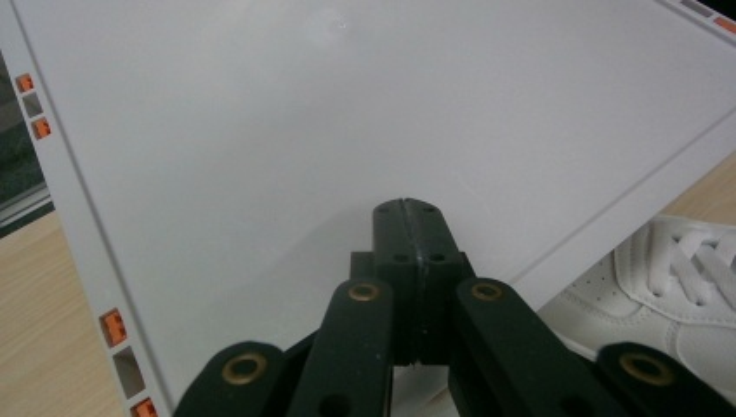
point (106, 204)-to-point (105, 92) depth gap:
2cm.
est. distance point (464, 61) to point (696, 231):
26cm.
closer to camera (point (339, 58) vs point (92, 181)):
Point (92, 181).
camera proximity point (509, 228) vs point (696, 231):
Point (509, 228).
